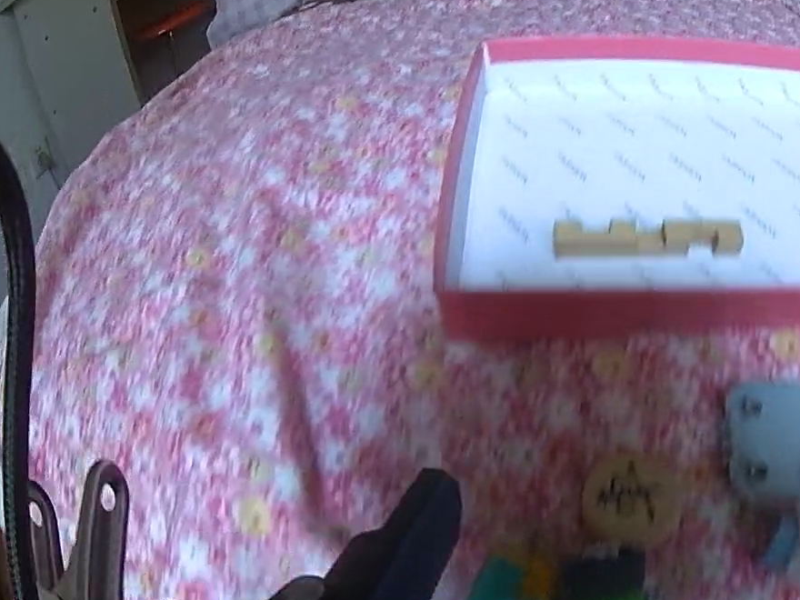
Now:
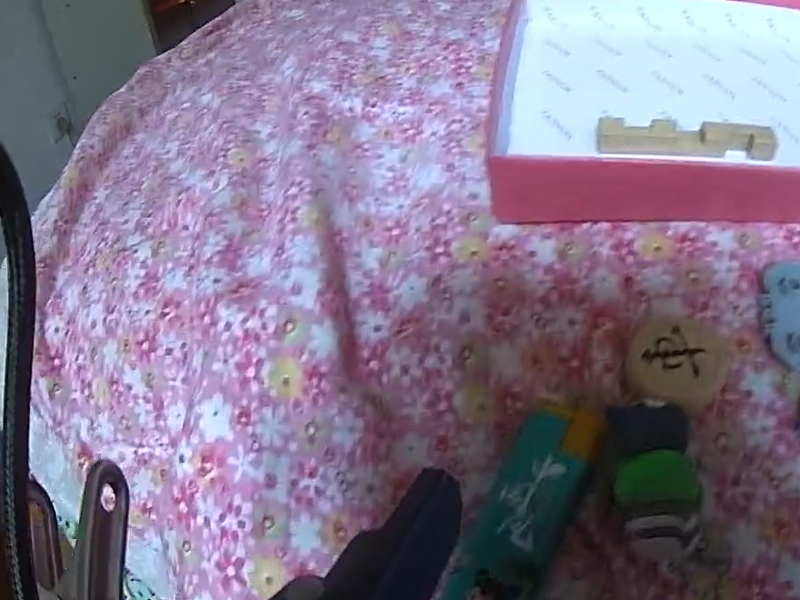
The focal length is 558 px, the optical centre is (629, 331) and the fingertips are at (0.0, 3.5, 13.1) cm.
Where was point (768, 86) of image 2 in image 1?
[737, 164]
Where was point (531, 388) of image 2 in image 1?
[490, 526]
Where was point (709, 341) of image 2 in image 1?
[666, 474]
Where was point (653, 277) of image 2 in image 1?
[610, 402]
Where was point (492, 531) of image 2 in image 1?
out of view
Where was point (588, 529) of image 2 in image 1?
out of view
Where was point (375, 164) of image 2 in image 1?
[331, 268]
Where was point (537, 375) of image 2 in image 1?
[496, 511]
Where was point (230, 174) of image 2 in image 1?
[188, 280]
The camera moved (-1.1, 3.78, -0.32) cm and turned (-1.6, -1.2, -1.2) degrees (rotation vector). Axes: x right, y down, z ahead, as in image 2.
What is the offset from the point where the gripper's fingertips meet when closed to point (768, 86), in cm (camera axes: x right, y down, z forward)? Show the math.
Match in image 1: (737, 164)
Lens distortion: too large to triangulate
Depth by eye ≈ 26.2 cm
Right of the camera ≈ 7.2 cm
Down from the camera ≈ -12.7 cm
Offset = (right, down, depth) - fingertips = (7.2, -12.7, 26.2) - (0.0, 3.5, 13.1) = (7.2, -16.2, 13.1) cm
Between the fingers? no
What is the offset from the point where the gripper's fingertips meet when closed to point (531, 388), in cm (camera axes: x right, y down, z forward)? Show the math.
Match in image 1: (490, 526)
Lens distortion: too large to triangulate
Depth by eye ≈ 16.8 cm
Right of the camera = (x - centre x) * depth / focal length = (531 - 629) * 16.8 / 558 = -3.0 cm
Down from the camera = (y - centre y) * depth / focal length = (388 - 331) * 16.8 / 558 = 1.7 cm
Offset = (right, down, depth) - fingertips = (-3.0, 1.7, 16.8) - (0.0, 3.5, 13.1) = (-3.0, -1.8, 3.7) cm
Between the fingers? no
